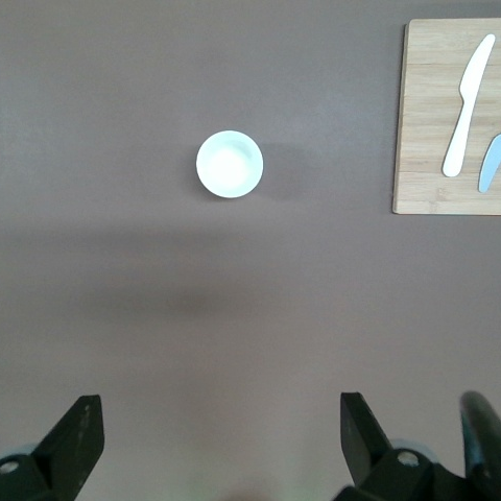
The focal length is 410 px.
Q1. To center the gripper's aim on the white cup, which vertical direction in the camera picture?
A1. Up

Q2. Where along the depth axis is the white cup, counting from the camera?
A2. 47.5cm

